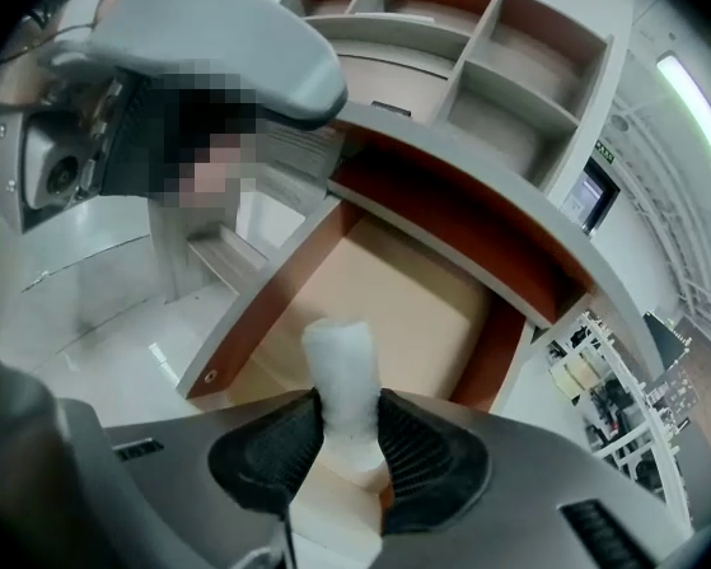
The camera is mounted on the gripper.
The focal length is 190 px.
Depth-wise, of the spot at 400,344 and the spot at 340,192, the nearer is the spot at 340,192.
In the comparison between the spot at 344,414 and the spot at 283,359, the closer to the camera is the spot at 344,414.
In camera coordinates, the spot at 335,187 has a depth of 0.141 m.
Straight-line distance, the spot at 335,187 to the spot at 340,192: 0.006 m.
The spot at 237,257 appears at a camera distance of 0.620 m.
Looking through the camera, the spot at 481,364 is about 0.144 m away.
